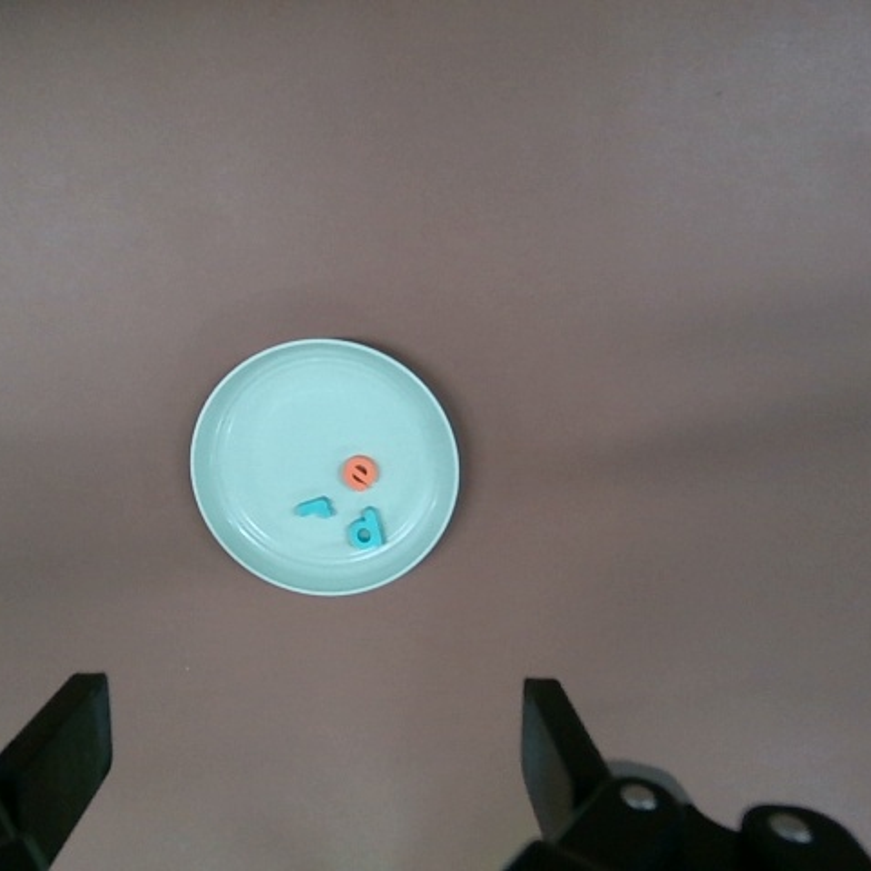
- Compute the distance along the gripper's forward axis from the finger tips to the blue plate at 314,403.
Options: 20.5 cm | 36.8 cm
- 36.8 cm
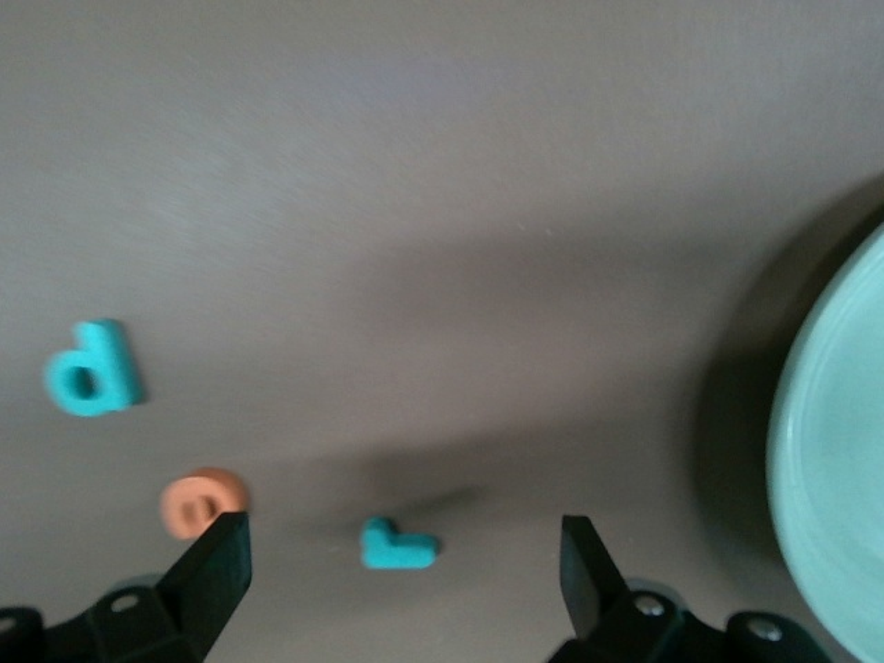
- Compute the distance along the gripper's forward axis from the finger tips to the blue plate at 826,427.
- 1.6 cm
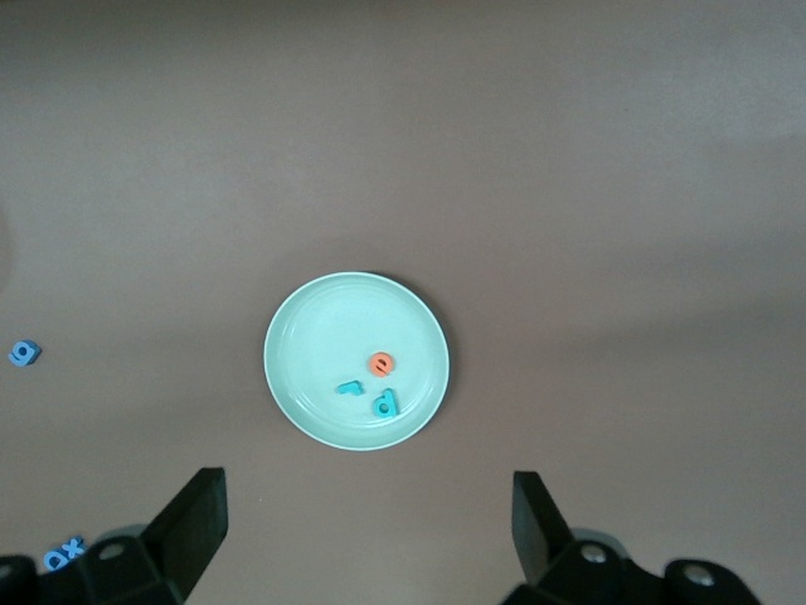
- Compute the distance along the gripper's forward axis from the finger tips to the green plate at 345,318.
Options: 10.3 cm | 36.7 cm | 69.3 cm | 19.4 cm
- 36.7 cm
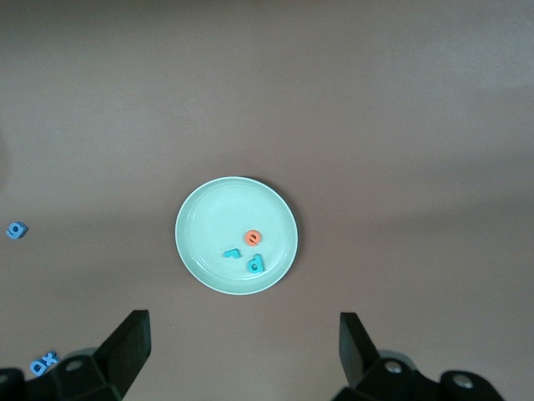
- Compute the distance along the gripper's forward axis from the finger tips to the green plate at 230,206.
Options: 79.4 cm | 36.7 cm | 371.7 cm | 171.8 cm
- 36.7 cm
